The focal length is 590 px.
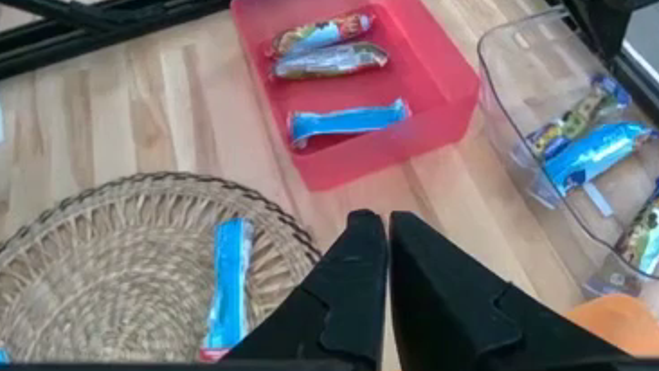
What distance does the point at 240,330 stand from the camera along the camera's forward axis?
47.0 cm

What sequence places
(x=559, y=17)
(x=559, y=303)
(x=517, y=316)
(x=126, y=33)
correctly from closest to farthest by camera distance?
(x=517, y=316)
(x=559, y=303)
(x=559, y=17)
(x=126, y=33)

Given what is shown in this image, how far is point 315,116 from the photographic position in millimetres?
573

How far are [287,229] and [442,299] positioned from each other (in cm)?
46.0

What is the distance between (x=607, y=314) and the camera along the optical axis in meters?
0.384

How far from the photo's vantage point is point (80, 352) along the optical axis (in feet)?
1.627

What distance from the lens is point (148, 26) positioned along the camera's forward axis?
723mm

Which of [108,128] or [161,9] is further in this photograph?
[161,9]

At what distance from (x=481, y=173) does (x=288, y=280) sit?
20.0 cm

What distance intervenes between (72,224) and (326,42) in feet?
1.056

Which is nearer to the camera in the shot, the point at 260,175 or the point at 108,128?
the point at 260,175

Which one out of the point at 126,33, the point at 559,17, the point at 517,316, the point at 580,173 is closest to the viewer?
the point at 517,316

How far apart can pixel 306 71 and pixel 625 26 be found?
0.316 meters

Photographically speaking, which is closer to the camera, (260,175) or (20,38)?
(260,175)

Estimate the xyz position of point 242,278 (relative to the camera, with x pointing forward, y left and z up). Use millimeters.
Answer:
(491, 71, -75)

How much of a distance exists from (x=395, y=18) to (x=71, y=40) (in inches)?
15.78

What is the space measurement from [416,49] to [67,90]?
0.412 meters

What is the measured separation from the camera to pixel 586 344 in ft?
0.204

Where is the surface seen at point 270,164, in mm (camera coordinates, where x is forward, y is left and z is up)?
(582, 57, 22)

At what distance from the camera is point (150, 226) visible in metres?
0.557

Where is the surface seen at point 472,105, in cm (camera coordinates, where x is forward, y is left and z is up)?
(52.4, -13.0, 7.3)

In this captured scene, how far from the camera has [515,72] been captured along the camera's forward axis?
0.603 m

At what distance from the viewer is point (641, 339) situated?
38.0cm
